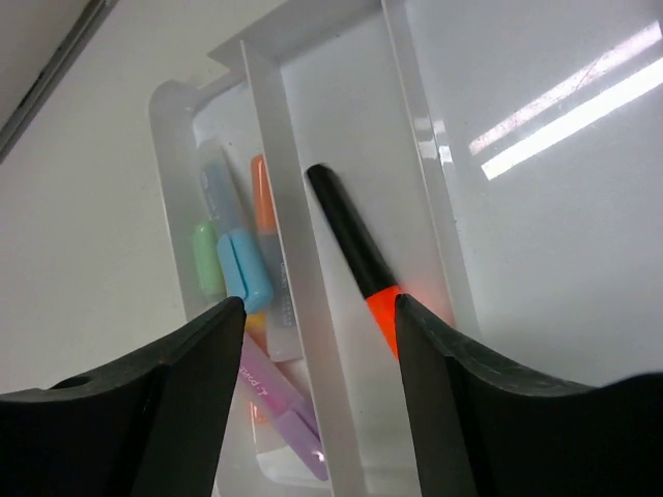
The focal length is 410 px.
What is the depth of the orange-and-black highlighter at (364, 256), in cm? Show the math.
True size ≈ 1.7 cm
Endpoints: (349, 264), (378, 250)
Size in the image = √((378 - 349)² + (264 - 250)²) = 32 px
Depth = focal length × true size / size in the image = 410 × 1.7 / 32 = 21.8 cm
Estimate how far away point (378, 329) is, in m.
0.218
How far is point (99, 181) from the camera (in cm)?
34.6
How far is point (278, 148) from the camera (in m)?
0.226
